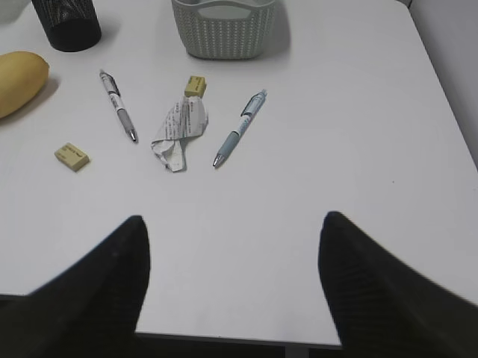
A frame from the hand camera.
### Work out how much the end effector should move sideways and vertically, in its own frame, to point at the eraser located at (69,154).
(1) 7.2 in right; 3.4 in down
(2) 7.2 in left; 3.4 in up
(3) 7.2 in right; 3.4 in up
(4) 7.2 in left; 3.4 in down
(4) 7.2 in left; 3.4 in down

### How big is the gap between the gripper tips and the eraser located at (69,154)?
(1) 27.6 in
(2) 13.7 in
(2) 13.7 in

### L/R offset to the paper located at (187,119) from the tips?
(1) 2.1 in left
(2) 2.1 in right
(1) 2.1 in left

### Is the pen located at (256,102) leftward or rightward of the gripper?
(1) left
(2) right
(2) right

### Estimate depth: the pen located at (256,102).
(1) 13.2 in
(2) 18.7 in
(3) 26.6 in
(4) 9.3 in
(2) 18.7 in

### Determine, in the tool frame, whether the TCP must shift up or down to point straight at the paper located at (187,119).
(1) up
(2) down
(2) down

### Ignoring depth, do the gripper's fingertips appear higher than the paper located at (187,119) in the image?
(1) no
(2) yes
(1) no

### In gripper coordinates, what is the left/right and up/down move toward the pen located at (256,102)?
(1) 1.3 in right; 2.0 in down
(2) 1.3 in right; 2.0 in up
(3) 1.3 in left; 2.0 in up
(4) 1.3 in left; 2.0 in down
(1) 1.3 in right; 2.0 in down

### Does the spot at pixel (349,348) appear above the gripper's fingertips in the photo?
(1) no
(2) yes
(1) no

